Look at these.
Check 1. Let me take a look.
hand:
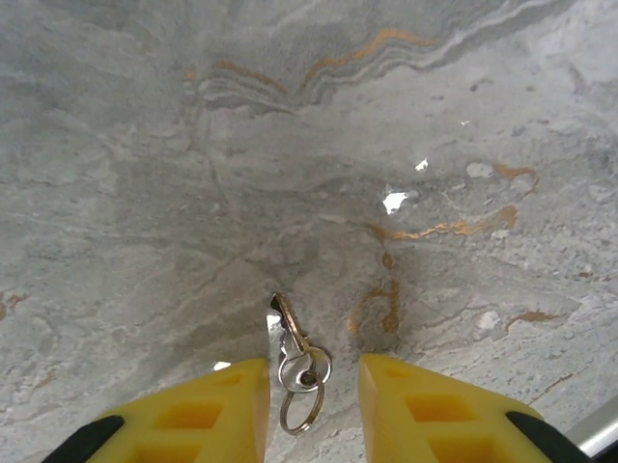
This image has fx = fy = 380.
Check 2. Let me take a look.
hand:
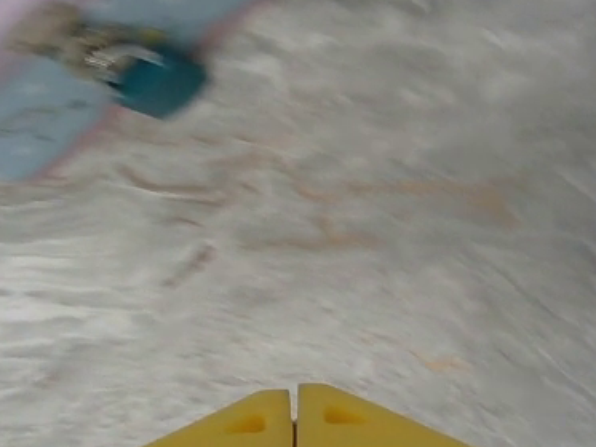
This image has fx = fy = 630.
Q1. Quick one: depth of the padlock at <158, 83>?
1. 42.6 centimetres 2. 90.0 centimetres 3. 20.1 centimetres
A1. 3.

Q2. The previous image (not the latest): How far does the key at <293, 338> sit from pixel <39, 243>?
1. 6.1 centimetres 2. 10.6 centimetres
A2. 1.

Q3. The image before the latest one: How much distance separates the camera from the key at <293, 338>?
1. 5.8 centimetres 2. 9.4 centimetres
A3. 2.

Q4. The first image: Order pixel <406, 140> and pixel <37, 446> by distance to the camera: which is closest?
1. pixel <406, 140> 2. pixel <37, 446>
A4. 1.

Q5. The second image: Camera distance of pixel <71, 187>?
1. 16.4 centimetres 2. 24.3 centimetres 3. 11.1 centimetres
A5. 2.

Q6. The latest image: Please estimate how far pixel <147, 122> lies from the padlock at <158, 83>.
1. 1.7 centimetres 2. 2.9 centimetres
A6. 2.

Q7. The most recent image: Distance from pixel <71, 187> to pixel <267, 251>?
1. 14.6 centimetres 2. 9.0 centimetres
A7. 2.

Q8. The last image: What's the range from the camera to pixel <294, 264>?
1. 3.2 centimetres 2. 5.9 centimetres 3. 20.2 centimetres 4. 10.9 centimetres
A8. 3.

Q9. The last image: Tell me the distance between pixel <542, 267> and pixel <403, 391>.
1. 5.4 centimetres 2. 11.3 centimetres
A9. 1.

